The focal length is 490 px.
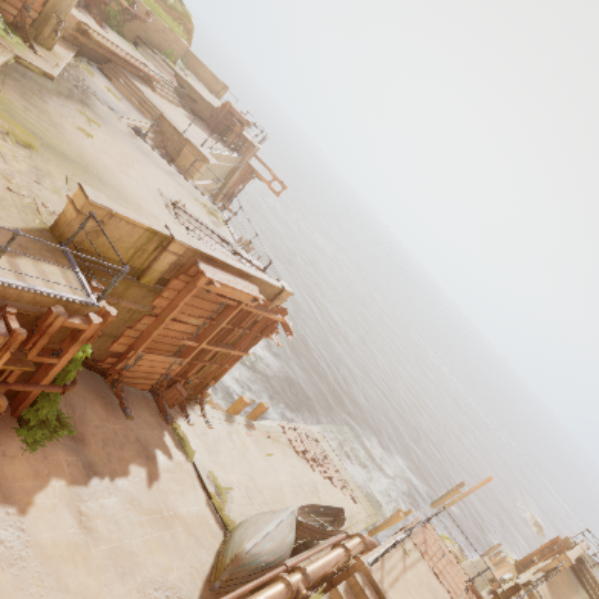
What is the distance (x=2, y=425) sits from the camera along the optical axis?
9681 mm

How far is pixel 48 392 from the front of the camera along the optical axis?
10.1 m

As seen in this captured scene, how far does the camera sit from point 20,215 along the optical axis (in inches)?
401

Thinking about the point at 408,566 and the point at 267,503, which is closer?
the point at 408,566

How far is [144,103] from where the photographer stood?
25556 millimetres

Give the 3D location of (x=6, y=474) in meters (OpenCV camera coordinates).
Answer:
(-5.55, 3.37, 9.14)

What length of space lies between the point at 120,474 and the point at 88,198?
6487 millimetres

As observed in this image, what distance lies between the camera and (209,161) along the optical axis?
25631 millimetres

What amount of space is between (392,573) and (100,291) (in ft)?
31.9

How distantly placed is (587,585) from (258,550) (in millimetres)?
18610

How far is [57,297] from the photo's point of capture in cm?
899

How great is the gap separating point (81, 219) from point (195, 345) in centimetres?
588

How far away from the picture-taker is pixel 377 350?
69.3 m

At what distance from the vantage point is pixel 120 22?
2820 cm

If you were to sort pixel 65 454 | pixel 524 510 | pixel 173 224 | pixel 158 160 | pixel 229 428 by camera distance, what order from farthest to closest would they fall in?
pixel 524 510 > pixel 158 160 > pixel 229 428 > pixel 173 224 > pixel 65 454

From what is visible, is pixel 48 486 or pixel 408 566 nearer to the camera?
pixel 48 486

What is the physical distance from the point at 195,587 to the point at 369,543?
24.8 feet

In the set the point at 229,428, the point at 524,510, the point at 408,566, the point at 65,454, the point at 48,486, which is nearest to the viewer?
the point at 48,486

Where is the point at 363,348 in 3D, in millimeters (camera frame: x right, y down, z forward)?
(8471, 6738, 63174)

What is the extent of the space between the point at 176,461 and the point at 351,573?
5.95 m

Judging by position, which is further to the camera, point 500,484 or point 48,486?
point 500,484

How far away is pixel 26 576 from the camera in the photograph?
8.15 metres

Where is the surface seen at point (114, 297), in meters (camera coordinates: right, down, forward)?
(-4.55, 0.07, 12.45)
